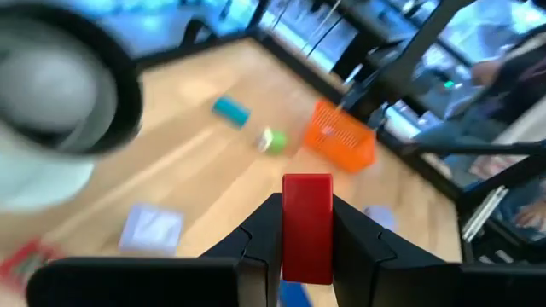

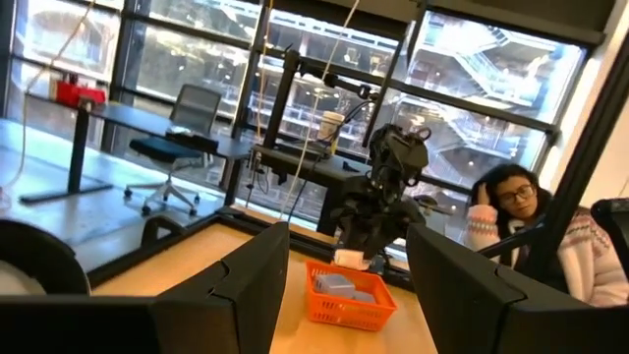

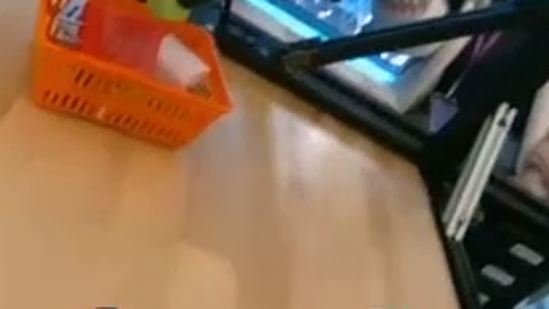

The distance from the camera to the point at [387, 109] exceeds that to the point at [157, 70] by 11.2 inches.
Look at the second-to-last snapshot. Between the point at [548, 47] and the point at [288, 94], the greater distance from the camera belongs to the point at [548, 47].
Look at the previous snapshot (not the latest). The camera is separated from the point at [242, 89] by 138.0 inches.
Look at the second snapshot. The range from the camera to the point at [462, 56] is 124.2 inches.
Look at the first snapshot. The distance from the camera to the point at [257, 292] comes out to 2.0 inches.
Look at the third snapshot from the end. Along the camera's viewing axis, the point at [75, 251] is 10.6 inches out.
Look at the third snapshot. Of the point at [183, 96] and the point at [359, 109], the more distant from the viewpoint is the point at [359, 109].
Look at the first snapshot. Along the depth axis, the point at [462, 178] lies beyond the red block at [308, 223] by 27.7 inches.
